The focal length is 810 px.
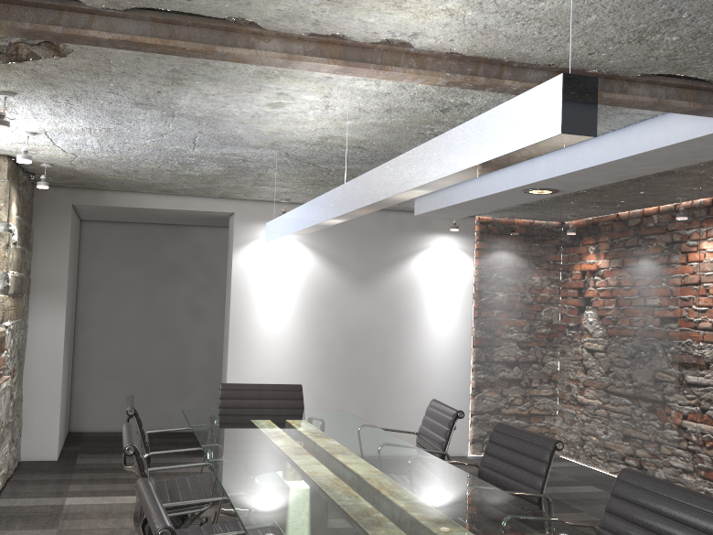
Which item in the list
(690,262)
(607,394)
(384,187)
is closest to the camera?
(384,187)

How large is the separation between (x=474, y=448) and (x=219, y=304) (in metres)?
2.84

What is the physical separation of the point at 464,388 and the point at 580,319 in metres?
1.91

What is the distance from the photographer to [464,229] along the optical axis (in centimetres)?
732

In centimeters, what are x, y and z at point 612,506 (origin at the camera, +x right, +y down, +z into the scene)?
(77, 72, 247)

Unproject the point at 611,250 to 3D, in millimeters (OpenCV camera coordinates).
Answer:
(1654, -113, 5285)

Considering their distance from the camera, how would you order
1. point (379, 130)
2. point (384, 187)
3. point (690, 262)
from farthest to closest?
point (690, 262) > point (379, 130) > point (384, 187)

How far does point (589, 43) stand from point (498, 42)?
0.28 metres

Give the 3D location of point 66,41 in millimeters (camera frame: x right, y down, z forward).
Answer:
(-875, -681, 2424)

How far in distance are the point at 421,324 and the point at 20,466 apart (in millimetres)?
3442

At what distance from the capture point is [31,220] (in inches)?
244

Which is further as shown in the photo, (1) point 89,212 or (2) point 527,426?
(1) point 89,212

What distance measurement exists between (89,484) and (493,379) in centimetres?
330

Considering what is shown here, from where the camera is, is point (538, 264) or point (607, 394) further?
point (538, 264)

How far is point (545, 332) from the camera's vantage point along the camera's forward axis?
6055 mm

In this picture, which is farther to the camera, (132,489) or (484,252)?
(484,252)

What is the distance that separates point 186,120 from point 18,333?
2705mm

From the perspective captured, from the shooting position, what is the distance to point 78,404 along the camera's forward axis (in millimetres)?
7634

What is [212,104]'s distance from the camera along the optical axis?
3523 millimetres

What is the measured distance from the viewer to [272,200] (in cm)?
678

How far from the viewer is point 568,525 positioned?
90.2 inches

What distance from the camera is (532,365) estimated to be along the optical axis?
6215 mm

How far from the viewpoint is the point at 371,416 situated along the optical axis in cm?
702
